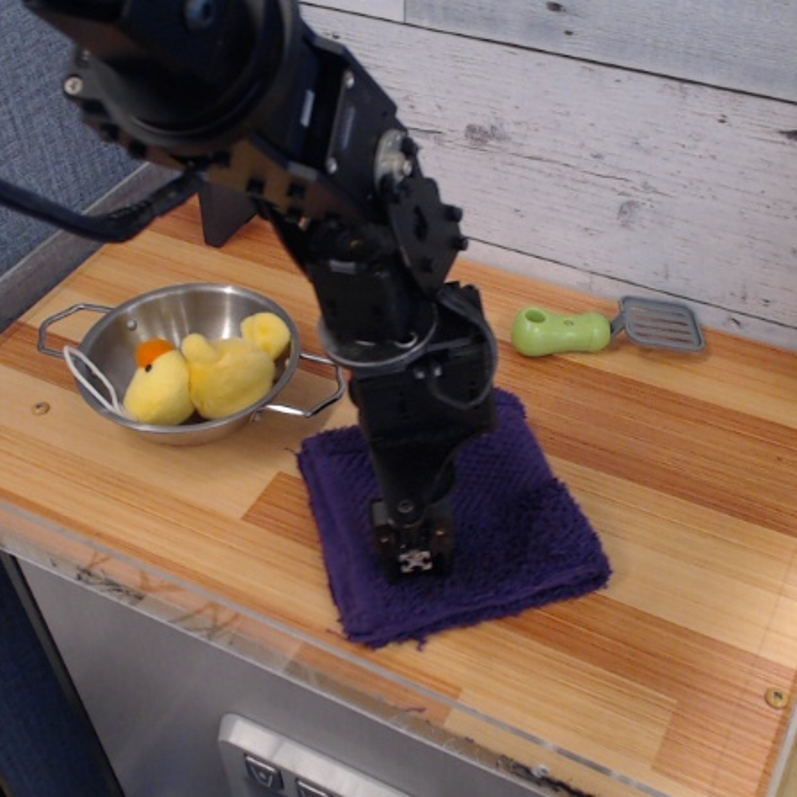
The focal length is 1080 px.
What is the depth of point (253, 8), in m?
0.225
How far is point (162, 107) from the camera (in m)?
0.230
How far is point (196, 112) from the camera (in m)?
0.229
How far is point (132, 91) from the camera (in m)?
0.232
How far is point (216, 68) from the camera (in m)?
0.224
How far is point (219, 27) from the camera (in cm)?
22.1
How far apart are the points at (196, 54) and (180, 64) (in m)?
0.005
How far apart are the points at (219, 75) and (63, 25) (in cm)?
3.2
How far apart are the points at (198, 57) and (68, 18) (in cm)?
2.5
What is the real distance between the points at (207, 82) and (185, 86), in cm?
0.7
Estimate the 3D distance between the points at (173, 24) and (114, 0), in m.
0.012
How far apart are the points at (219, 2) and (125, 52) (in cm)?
2.2
